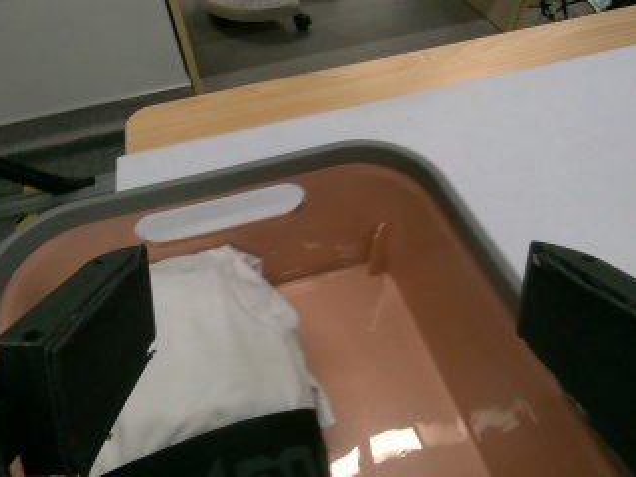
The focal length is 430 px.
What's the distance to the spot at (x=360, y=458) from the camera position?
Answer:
~202 mm
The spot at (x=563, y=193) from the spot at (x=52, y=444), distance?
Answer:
~322 mm
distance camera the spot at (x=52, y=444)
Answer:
~58 mm
